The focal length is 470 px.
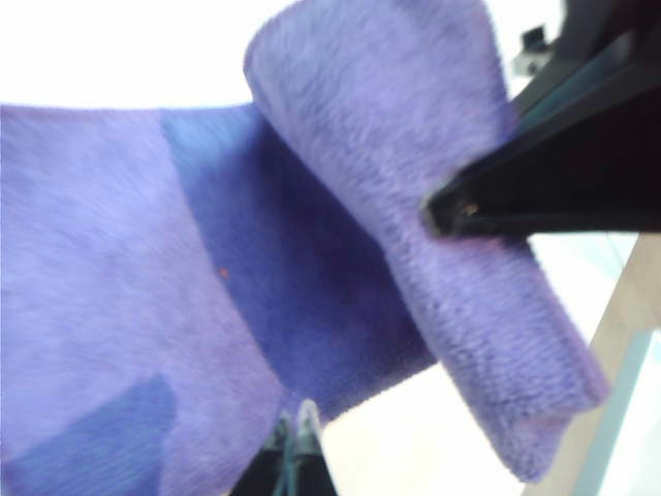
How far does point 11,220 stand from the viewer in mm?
146

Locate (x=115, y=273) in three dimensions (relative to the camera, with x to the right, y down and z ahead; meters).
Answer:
(-0.077, 0.008, 0.162)

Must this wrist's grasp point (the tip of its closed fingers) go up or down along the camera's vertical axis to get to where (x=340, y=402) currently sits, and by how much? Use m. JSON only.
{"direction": "down", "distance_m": 0.029}

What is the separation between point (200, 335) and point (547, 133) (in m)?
0.132

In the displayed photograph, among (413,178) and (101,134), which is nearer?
(413,178)

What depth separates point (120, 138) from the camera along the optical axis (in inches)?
6.82

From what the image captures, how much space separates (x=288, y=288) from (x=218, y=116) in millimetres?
80

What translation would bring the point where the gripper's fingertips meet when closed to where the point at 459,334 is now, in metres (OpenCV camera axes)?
(0.037, -0.018, 0.016)

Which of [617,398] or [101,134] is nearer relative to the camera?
[101,134]

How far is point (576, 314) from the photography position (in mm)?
367

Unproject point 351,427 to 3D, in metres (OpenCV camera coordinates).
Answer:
(0.006, 0.083, 0.219)

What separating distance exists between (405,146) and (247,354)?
10.9 cm

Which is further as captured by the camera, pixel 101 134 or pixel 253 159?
pixel 253 159

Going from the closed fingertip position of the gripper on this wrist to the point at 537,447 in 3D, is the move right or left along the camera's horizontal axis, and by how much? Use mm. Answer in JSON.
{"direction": "right", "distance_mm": 59}

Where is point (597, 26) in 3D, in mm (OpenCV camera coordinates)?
(67, -58, 122)

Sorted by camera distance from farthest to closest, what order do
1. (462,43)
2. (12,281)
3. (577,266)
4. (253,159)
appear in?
(577,266) > (253,159) > (12,281) > (462,43)

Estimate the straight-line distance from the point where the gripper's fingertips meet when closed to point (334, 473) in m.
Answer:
0.129

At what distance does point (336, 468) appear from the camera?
0.687 ft

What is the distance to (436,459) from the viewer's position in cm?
24.6

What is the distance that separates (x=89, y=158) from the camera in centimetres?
16.4

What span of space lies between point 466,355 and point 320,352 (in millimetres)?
100

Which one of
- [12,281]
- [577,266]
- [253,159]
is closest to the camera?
[12,281]

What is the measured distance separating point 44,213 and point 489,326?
140mm

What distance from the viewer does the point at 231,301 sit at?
183mm

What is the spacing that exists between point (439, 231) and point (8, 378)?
130 millimetres

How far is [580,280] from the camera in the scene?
385mm

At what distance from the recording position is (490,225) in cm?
10.8
